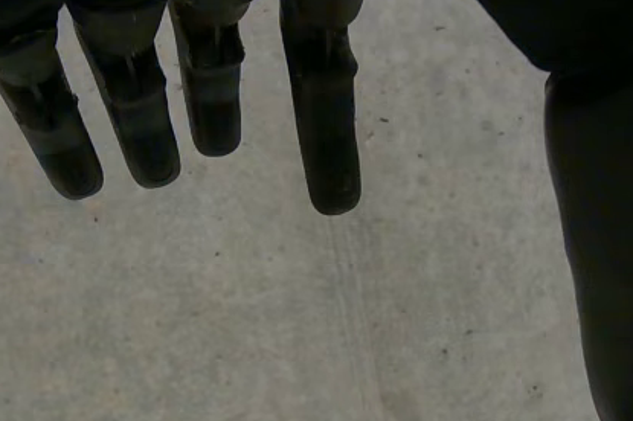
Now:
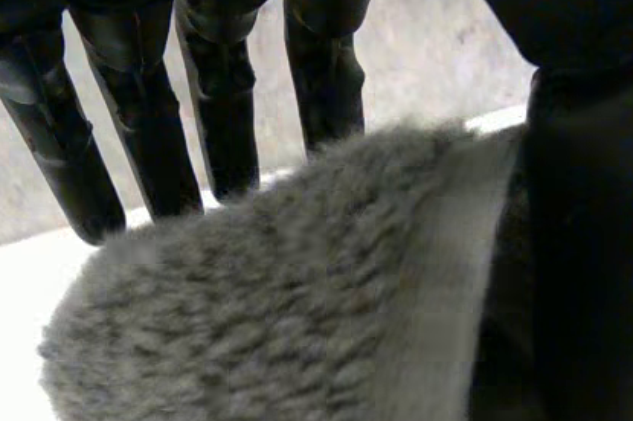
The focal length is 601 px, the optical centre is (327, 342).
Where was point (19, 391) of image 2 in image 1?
out of view
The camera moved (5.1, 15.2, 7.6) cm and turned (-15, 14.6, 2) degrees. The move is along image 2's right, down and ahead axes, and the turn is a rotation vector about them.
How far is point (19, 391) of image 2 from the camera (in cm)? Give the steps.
Same point in image 1: out of view, so can't triangulate
Estimated depth ~ 34.0 cm
